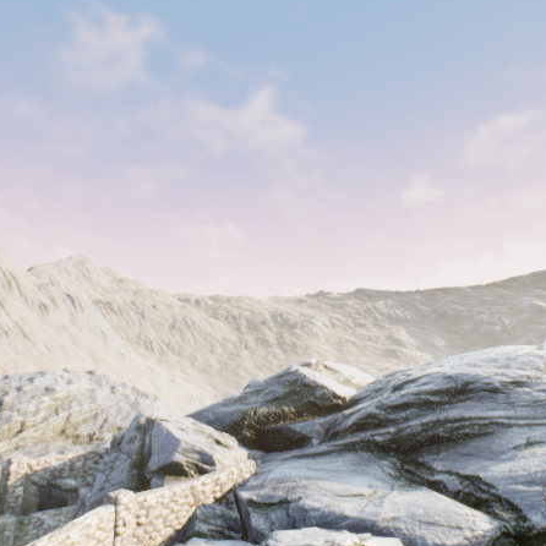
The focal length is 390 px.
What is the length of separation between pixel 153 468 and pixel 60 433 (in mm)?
11959

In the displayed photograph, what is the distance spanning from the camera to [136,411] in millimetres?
28688

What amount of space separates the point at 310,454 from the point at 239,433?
4.43 m

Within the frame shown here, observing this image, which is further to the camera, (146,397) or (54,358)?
(54,358)

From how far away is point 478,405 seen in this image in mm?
15109

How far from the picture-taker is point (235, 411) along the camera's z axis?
21113 millimetres

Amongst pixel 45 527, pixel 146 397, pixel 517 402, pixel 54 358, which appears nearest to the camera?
pixel 517 402

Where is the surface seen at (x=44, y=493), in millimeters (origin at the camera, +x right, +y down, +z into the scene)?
(-10583, 10049, 19343)

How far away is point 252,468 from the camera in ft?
57.3

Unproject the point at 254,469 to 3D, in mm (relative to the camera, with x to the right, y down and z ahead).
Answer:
(-813, 8087, 17533)

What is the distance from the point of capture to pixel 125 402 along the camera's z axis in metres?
29.8

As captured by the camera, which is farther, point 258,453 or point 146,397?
point 146,397

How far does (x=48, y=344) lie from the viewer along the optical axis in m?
63.4

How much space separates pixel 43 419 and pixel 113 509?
51.1 feet

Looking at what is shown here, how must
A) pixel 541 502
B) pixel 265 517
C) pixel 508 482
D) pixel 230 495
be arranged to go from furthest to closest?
1. pixel 230 495
2. pixel 265 517
3. pixel 508 482
4. pixel 541 502

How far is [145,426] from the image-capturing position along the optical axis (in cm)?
1954

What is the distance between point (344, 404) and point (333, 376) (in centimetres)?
386

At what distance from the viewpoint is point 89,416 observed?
2710 cm

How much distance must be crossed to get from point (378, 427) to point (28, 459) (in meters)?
16.0

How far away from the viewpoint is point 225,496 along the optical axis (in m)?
16.3

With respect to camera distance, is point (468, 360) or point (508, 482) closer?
point (508, 482)

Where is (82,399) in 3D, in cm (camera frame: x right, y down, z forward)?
(-1315, 852, 2808)

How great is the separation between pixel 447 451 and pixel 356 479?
3.28 metres
